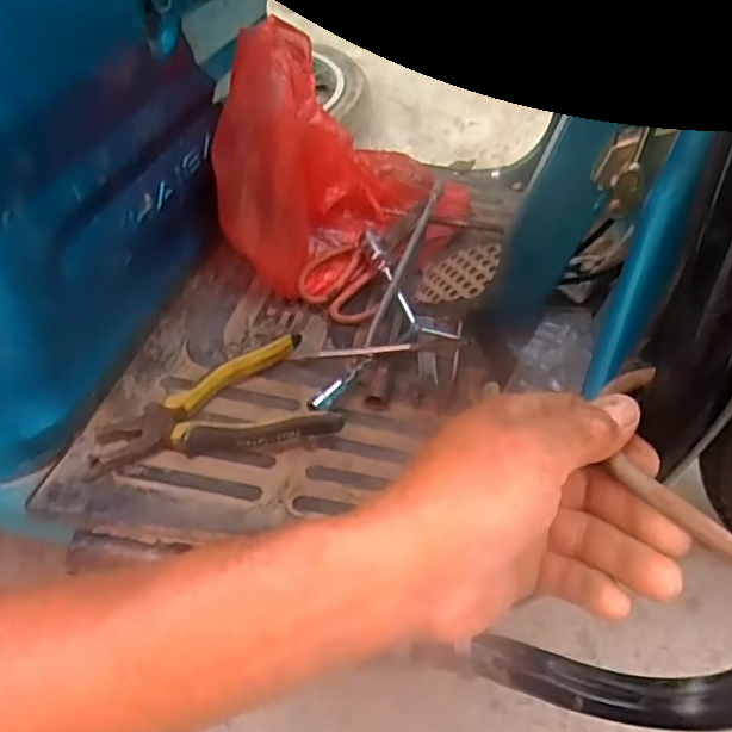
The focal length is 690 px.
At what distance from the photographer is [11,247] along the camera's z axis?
0.449m

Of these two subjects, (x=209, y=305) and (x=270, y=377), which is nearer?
(x=270, y=377)

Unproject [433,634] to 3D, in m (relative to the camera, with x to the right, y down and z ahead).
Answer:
(0.025, 0.101, 0.258)

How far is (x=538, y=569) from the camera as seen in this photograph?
0.975 feet

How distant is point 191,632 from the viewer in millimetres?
245

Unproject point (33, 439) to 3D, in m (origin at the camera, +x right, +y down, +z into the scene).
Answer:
(-0.250, 0.055, 0.513)

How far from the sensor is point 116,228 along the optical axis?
558mm

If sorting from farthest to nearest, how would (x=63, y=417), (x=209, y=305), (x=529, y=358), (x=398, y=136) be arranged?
(x=398, y=136) > (x=209, y=305) > (x=529, y=358) > (x=63, y=417)

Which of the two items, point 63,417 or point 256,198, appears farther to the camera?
point 256,198

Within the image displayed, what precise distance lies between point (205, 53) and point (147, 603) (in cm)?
60.3

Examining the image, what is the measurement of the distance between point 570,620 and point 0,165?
0.700m

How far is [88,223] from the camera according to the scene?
0.521m

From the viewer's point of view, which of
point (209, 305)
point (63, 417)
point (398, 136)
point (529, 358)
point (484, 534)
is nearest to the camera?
point (484, 534)

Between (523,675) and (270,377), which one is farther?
(270,377)

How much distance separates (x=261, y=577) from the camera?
0.816ft

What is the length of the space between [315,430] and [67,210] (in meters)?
0.244

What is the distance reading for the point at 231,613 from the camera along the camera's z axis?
0.807 feet

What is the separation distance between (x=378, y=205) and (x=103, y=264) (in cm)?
32.0

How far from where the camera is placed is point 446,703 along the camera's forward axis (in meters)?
0.675

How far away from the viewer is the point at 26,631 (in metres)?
0.245

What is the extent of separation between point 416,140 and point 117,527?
1136 millimetres

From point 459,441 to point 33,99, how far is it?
1.189 feet

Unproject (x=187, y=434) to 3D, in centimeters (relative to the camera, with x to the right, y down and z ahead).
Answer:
(-14.0, 5.4, 53.9)
